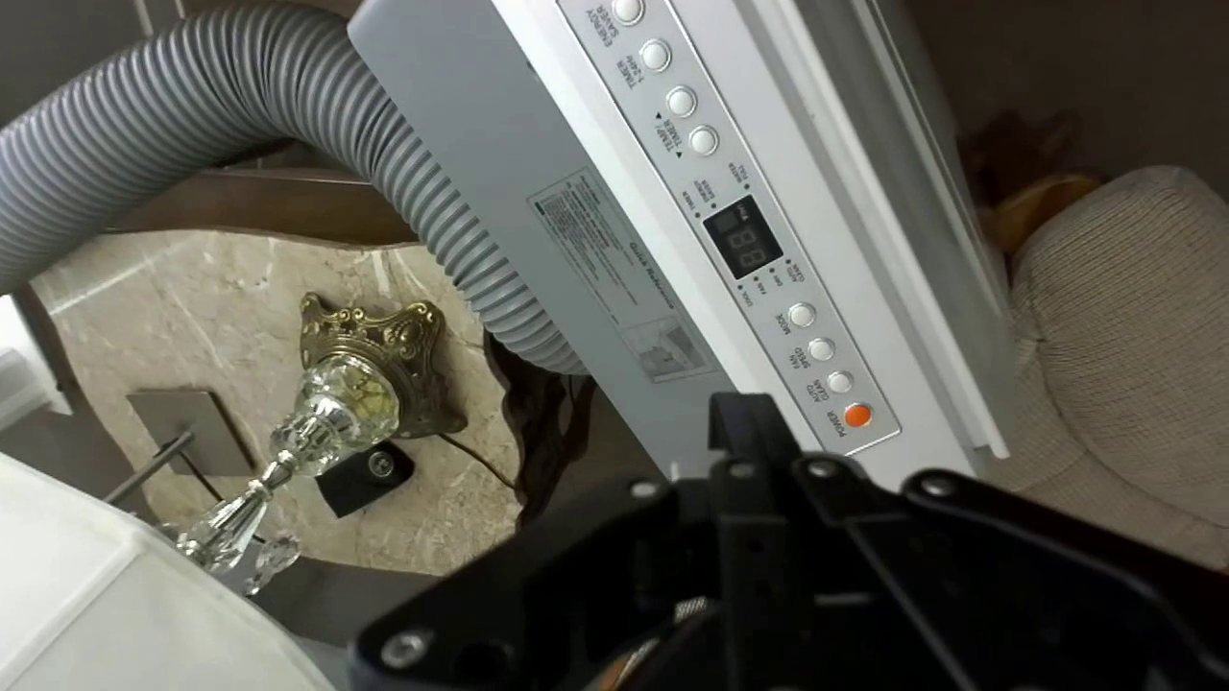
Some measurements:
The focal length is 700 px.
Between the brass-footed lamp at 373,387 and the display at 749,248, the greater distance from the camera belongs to the brass-footed lamp.
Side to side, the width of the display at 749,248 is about 2.8 cm.
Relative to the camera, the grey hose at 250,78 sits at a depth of 65.8 cm.
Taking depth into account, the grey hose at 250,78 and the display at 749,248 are 53.5 cm apart.
